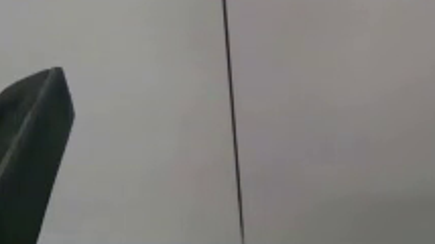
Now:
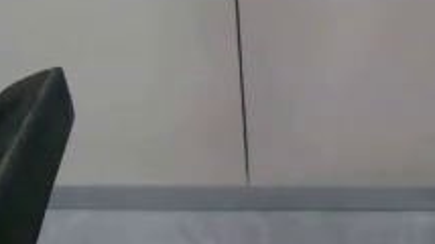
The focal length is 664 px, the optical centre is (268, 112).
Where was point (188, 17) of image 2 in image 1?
[173, 80]
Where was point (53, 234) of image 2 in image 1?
out of view
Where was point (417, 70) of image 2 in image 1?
[433, 135]
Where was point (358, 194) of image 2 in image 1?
out of view
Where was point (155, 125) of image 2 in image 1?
[139, 190]
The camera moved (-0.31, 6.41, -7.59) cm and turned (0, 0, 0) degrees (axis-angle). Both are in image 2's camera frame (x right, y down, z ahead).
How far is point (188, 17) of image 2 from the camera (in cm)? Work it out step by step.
In image 1: (173, 80)
Lens distortion: small
Corrected for the turn = (173, 80) rotated by (0, 0, 0) degrees = (173, 80)
Parallax in y = 80 - 17 = 63 px
Pixels from centre = 80 - 112 = -32 px
Depth = (focal length * move down - pixels from centre * move ahead) / parallax = (664 * 6.41 - (-32) * (-7.59)) / 63 = (4256.24 - 242.88) / 63 = 4013.36 / 63 = 63.7 cm
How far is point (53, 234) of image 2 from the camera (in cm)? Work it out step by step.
In image 1: out of view, so can't triangulate
Depth by eye ≈ 90.5 cm
